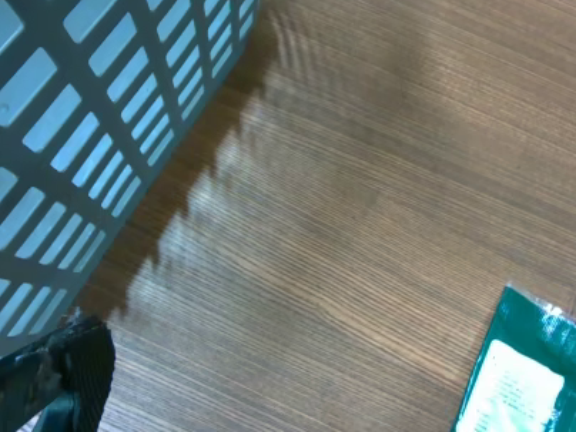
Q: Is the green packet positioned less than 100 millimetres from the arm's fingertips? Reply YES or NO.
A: NO.
